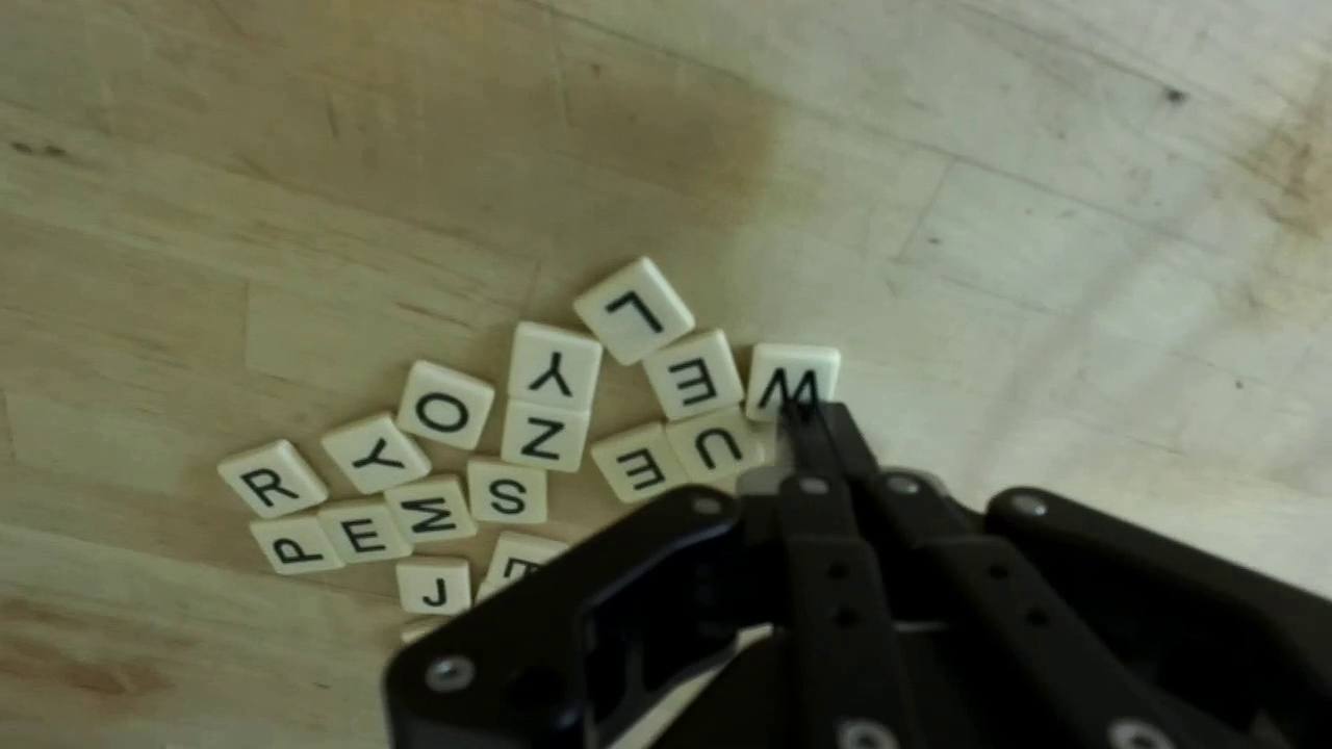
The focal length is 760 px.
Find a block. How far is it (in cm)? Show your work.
Position in the image: (631, 308)
Opposite edges: (598, 337), (672, 288)
Span in the image = √((672 - 598)² + (337 - 288)²) = 89 px
Real span ≈ 1.9 cm
Distance from the camera = focal length · real span / span in the image = 760 · 1.9 / 89 = 16.2 cm
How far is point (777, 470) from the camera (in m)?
0.151
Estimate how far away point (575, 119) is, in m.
0.140
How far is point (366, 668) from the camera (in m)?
0.231
